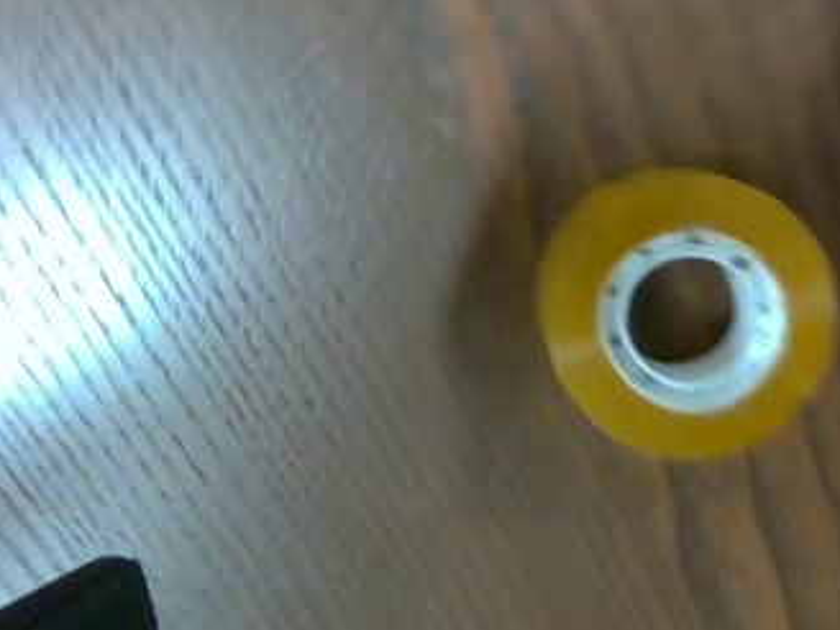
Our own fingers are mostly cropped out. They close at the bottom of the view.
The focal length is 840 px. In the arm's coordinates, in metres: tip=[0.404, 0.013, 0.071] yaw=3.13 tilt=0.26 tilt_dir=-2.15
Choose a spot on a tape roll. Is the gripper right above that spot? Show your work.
Tape roll: at (687, 411)
Going straight down, the gripper lands at: (477, 389)
Gap right in the image ≈ 0.040 m
Gap up in the image ≈ -0.001 m
Image right, in the arm's axes = (cos(yaw), sin(yaw)) = (cos(3.13), sin(3.13)) = (-1.000, 0.012)
Image up, in the arm's axes = (-sin(yaw), cos(yaw)) = (-0.012, -1.000)
Move = gap right × image right + gap up × image up = 0.040 × (-1.000, 0.012) + (-0.001) × (-0.012, -1.000) = (-0.040, 0.001) m
New position = tip + move = (0.404, 0.013) + (-0.040, 0.001) = (0.364, 0.014) m
Distance to move = √((-0.040)² + 0.001²) = 0.040 m
Lined up (within 0.02 m)? 0.040 ≥ 0.02, so no
